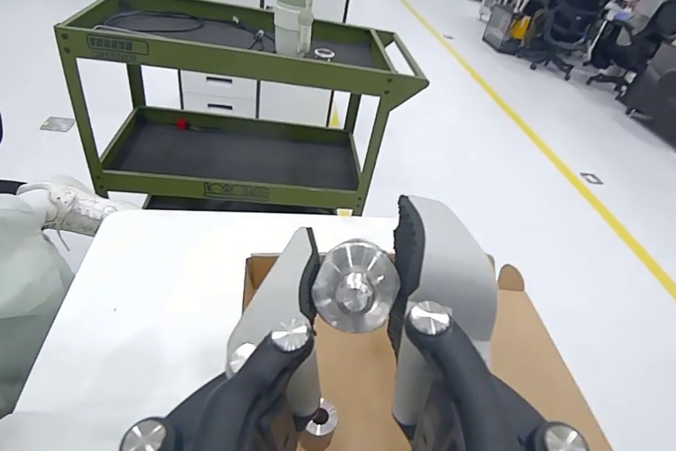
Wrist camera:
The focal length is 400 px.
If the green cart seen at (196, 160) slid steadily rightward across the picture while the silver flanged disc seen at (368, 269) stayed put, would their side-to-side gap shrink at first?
yes
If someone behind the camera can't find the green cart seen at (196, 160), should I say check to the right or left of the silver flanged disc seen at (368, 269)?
left
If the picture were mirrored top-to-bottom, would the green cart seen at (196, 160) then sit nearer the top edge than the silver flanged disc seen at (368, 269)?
no
